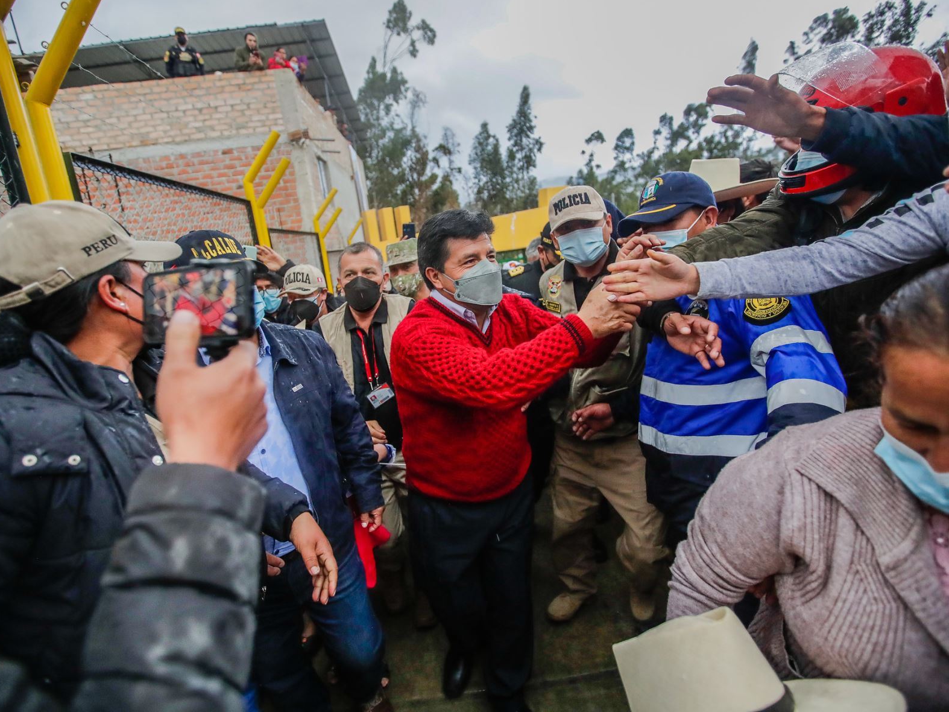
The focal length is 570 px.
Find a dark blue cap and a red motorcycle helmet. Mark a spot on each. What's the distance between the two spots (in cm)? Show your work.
Dark blue cap: pixel (668, 200), depth ≈ 117.8 cm
Red motorcycle helmet: pixel (858, 89), depth ≈ 92.0 cm
Difference across the image ≈ 23.9 cm
Depth difference = 117.8 − 92.0 = 25.8 cm
Distance = √(difference across the image² + depth difference²) = √(23.9² + 25.8²) = 35.2 cm
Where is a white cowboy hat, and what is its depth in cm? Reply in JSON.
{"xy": [729, 178], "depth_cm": 190.9}
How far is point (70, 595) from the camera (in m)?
0.623
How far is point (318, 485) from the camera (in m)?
1.111
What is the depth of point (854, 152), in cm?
80.2
